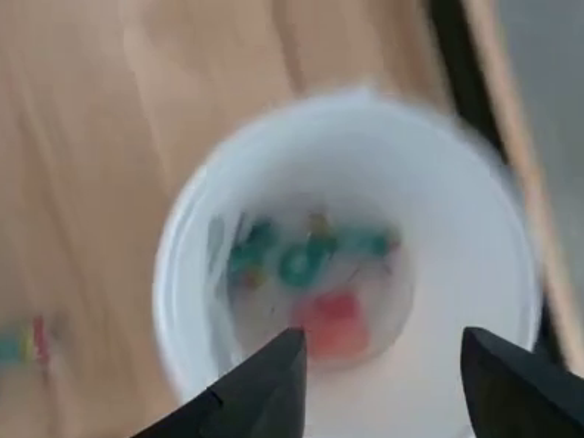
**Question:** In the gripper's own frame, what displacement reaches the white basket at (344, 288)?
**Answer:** 10 millimeters left, 56 millimeters down, 167 millimeters forward

